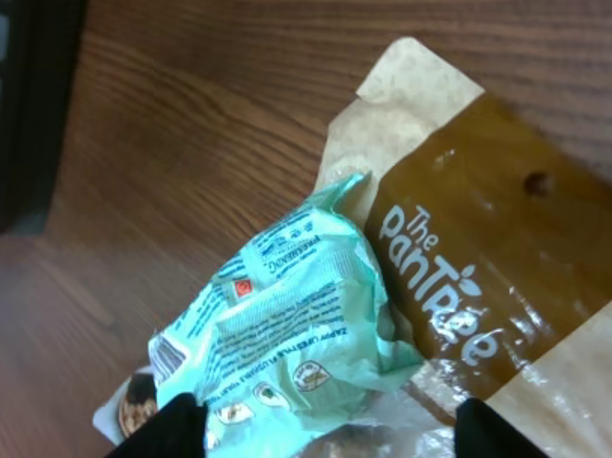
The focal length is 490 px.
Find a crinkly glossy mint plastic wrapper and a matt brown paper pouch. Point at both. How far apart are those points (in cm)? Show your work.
Crinkly glossy mint plastic wrapper: at (294, 312), depth ~ 13.7 cm
Matt brown paper pouch: at (573, 274), depth ~ 12.6 cm
Difference across the image ~ 7.4 cm
Depth difference = 13.7 - 12.6 = 1.1 cm
Total distance = sqrt(difference across the image**2 + depth difference**2) = sqrt(7.4**2 + 1.1**2) = 7.5 cm
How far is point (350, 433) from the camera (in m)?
0.163
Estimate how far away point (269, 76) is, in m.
0.226
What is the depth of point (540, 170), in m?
0.138
